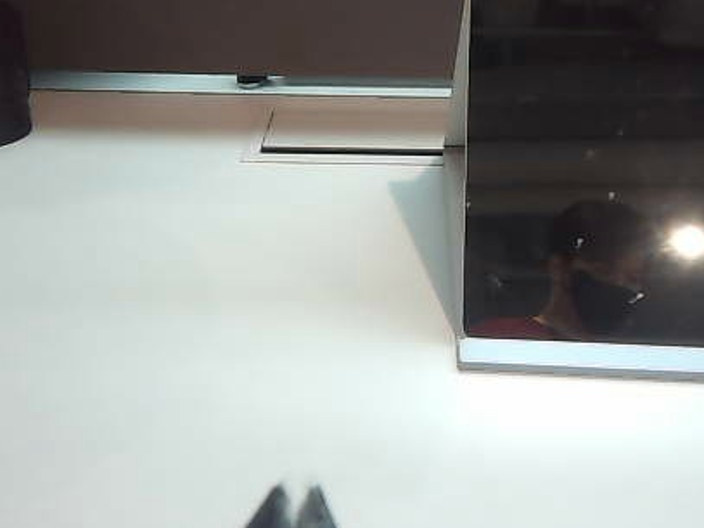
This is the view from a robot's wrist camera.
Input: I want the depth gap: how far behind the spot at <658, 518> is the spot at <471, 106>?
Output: 9.7cm.
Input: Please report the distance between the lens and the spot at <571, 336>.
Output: 38.6cm.
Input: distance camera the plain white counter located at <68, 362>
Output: 38.4cm.
